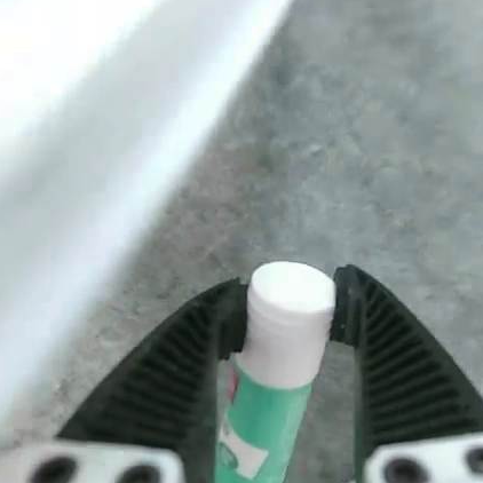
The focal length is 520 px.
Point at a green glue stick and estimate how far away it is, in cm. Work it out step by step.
Location: (291, 297)
Edge pixels: (231, 376), (309, 394)
Size in the image = sqrt((309 - 231)**2 + (394 - 376)**2) = 80 px
True size ~ 2.0 cm
Depth = focal length * true size / size in the image = 520 * 2.0 / 80 = 13.0 cm
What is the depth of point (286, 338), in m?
0.120
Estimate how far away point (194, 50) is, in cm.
14.1
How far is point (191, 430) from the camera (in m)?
0.087
